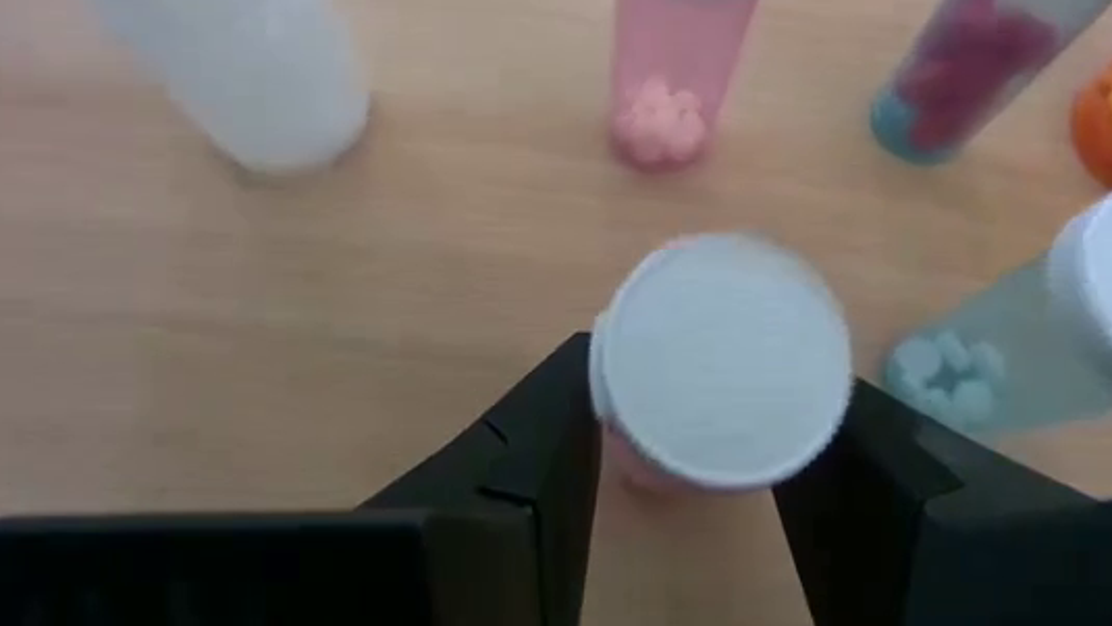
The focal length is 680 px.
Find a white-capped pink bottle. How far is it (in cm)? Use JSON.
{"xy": [720, 383], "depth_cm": 6.8}
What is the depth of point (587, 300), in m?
0.136
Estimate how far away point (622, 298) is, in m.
0.071
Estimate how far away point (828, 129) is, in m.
0.154
